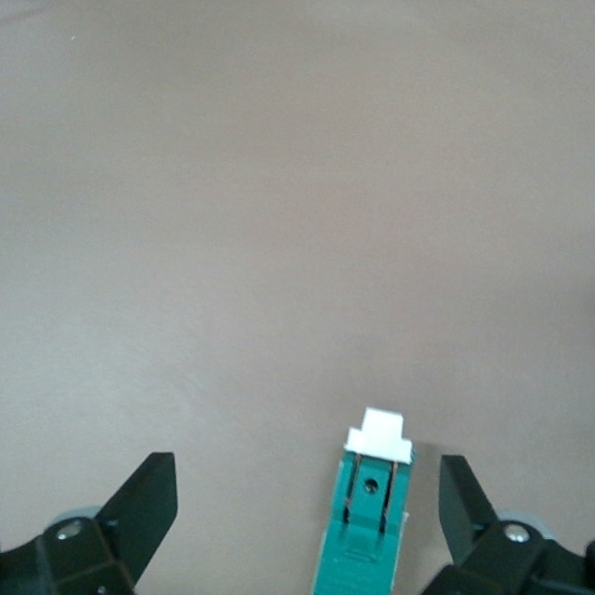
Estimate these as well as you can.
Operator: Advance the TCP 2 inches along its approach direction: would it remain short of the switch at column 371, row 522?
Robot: yes
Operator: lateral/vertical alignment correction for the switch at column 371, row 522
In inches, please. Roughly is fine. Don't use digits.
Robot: right: one inch, down: three inches
